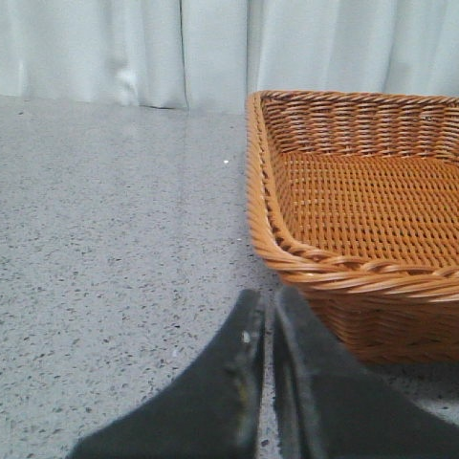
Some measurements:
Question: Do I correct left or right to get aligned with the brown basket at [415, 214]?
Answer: Right.

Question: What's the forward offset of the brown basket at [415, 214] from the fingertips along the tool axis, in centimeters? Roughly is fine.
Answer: Something like 23 centimeters.

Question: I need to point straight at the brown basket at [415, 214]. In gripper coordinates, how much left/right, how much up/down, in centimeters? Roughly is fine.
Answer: Shift 11 centimeters right and 6 centimeters down.

